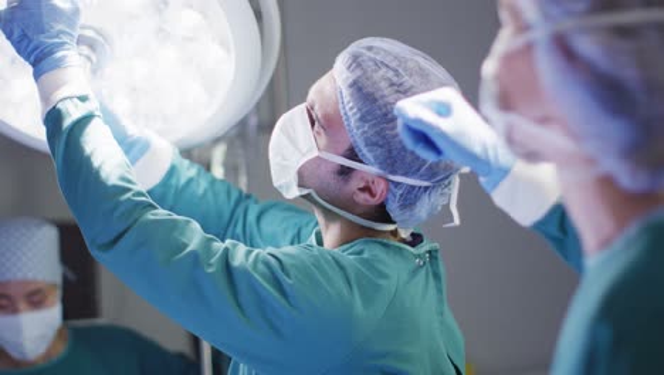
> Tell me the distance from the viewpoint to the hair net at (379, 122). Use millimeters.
1472 mm.
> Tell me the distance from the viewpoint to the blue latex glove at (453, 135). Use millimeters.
1301 mm.
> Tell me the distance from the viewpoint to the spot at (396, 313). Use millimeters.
1458 mm.
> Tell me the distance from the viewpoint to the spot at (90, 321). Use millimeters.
1925 mm.
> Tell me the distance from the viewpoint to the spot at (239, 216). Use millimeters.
1714 mm.
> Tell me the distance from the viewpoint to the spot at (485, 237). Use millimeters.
2027 mm.
